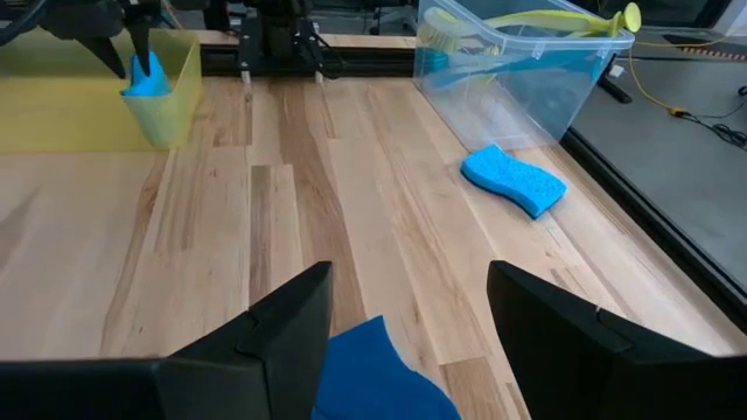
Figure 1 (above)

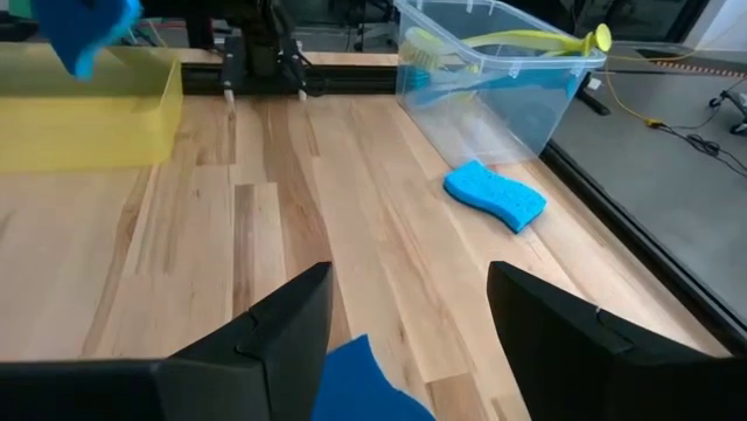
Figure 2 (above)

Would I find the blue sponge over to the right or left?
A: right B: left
A
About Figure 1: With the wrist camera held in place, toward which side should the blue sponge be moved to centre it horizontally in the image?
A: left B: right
A
